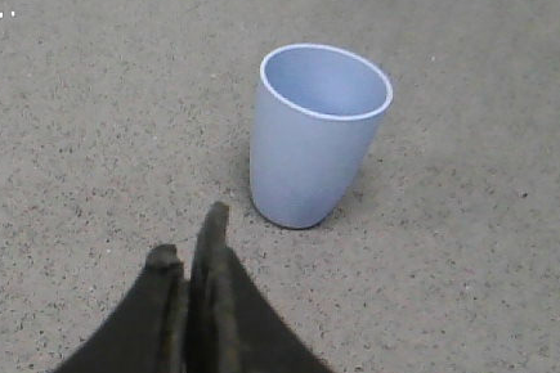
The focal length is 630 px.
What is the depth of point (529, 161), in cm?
50.7
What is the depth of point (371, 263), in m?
0.406
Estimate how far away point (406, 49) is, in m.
0.628
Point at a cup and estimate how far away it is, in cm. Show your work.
Position in the image: (322, 98)
Opposite edges: (263, 215), (341, 49)
Apparent span = √((341 - 263)² + (215 - 49)²) = 183 px
Actual span ≈ 11.9 cm
Depth = focal length × actual span / apparent span = 630 × 11.9 / 183 = 41.0 cm
